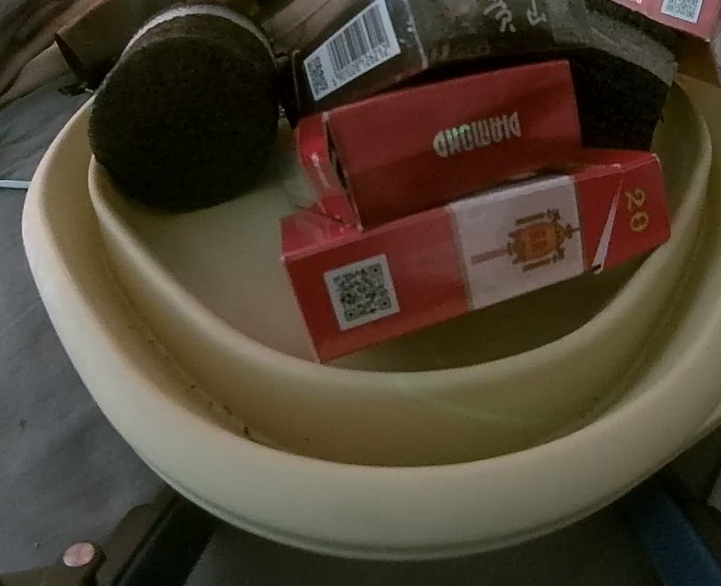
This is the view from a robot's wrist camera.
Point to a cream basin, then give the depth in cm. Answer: (399, 492), 6 cm
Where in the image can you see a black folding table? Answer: This image doesn't seem to have a black folding table in it.
